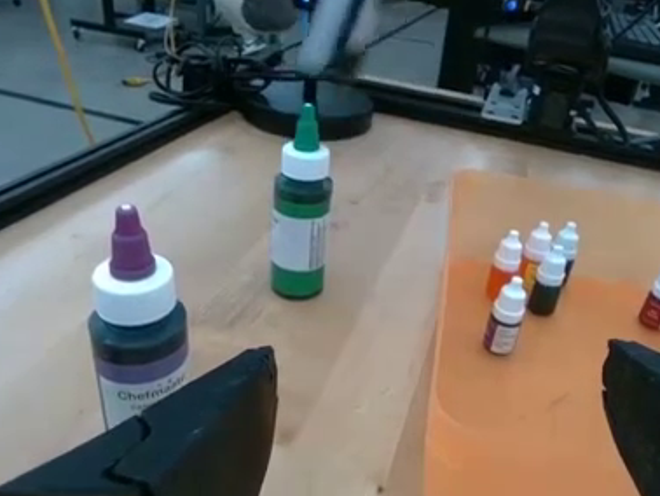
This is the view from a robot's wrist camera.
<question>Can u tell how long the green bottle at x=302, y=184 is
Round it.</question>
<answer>Approximately 0.12 m.</answer>
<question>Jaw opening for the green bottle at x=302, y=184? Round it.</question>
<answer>Somewhere near 0.03 m.</answer>
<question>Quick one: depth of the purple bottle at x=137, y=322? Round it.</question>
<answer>About 0.20 m from the camera.</answer>
